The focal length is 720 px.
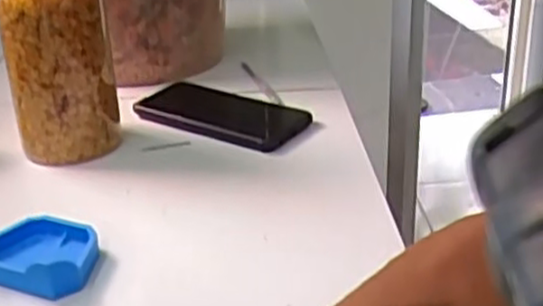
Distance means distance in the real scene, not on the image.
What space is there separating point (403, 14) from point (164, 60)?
3.390 ft

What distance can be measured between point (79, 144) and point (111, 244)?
0.139 m

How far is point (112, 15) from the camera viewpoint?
73.9cm

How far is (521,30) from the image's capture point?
2791mm

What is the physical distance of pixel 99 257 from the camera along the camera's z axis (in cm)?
47.9

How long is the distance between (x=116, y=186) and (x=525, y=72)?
2.403 meters

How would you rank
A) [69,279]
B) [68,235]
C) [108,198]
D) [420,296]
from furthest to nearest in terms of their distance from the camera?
[108,198]
[68,235]
[69,279]
[420,296]

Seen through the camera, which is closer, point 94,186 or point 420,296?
point 420,296

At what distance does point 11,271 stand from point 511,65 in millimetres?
2634

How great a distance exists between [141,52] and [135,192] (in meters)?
0.249

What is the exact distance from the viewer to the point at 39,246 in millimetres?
489

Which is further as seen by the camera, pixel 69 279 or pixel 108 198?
pixel 108 198

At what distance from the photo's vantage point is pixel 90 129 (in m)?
0.603

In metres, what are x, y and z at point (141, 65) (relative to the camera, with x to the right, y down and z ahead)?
(-0.138, -0.092, 0.756)

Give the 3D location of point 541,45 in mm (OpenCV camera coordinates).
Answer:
(1029, -409, 2777)

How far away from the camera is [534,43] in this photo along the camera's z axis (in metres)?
2.763

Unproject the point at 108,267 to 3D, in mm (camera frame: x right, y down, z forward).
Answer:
(-110, 77, 484)

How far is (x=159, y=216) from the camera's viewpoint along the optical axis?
528mm

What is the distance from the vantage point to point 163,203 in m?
0.548

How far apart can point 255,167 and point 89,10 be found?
185mm

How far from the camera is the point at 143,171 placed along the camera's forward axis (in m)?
0.600

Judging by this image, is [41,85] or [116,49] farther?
[116,49]

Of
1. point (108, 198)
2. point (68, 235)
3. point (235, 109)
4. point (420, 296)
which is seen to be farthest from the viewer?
point (235, 109)
